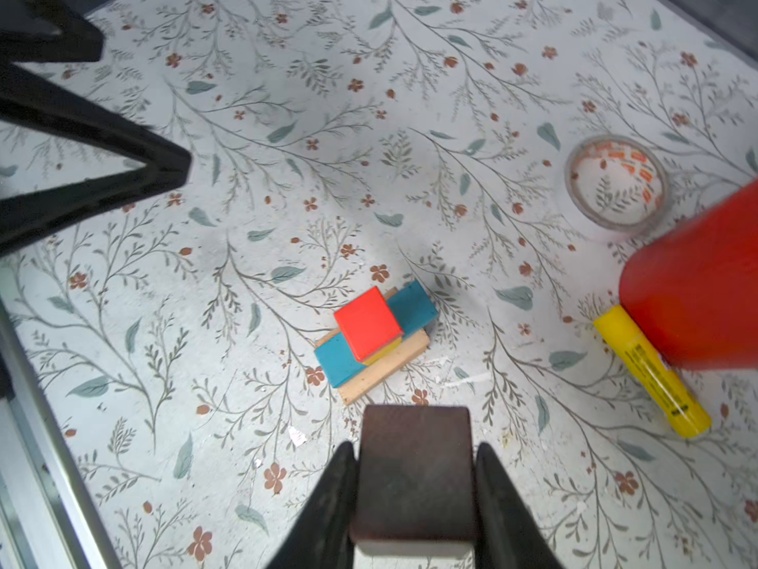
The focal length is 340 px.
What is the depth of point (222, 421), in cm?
27.4
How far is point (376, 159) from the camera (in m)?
0.341
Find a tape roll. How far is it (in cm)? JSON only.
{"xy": [613, 181], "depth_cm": 32.8}
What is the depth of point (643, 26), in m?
0.382
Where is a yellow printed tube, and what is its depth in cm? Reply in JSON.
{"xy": [623, 335], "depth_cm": 26.3}
